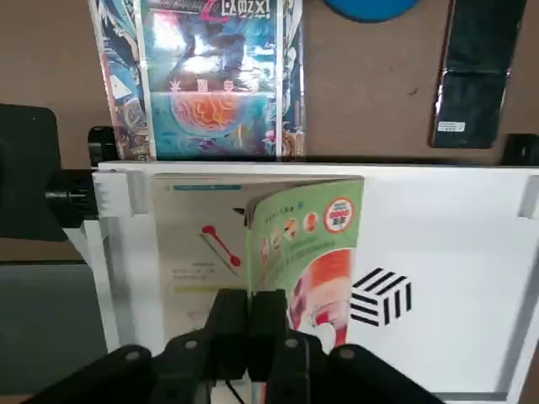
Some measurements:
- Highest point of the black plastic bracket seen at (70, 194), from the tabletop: 13.8 centimeters
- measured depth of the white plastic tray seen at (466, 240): 29.4 centimeters
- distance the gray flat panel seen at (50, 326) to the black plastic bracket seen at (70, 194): 29.6 centimeters
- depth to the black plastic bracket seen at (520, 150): 36.3 centimeters
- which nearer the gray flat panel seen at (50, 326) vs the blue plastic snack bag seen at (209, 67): the blue plastic snack bag
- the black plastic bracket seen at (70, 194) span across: 3.5 centimeters
